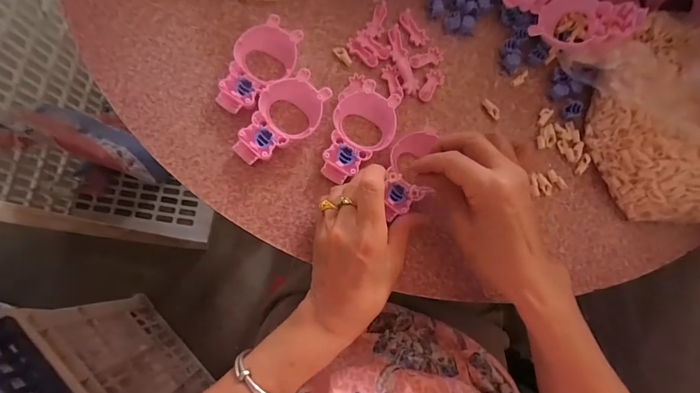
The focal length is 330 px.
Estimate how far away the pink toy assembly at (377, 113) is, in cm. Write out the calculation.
Opposite edges: (374, 80), (327, 178)
Real size ≈ 10.8 cm
Apparent size = √((374 - 327)² + (178 - 80)²) = 109 px
Depth = focal length × real size / apparent size = 330 × 10.8 / 109 = 32.7 cm
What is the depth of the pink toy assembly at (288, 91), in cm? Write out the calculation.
Opposite edges: (310, 72), (237, 154)
Real size ≈ 10.7 cm
Apparent size = √((310 - 237)² + (154 - 72)²) = 110 px
Depth = focal length × real size / apparent size = 330 × 10.7 / 110 = 32.1 cm
